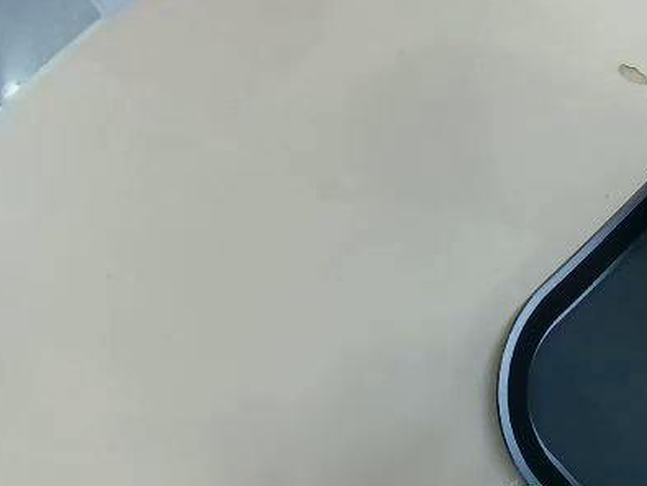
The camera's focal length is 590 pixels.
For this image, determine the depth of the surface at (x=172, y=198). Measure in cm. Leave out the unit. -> 28.4
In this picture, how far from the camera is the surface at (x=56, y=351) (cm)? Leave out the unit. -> 27.0
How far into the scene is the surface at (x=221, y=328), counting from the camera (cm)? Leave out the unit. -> 26.1
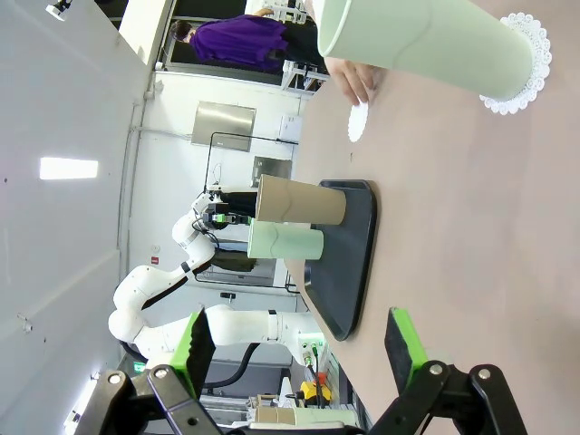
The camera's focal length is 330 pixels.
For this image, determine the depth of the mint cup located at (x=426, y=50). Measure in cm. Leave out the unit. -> 17.8
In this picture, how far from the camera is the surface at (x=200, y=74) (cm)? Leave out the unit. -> 400.3
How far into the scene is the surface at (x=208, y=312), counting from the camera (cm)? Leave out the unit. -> 100.2
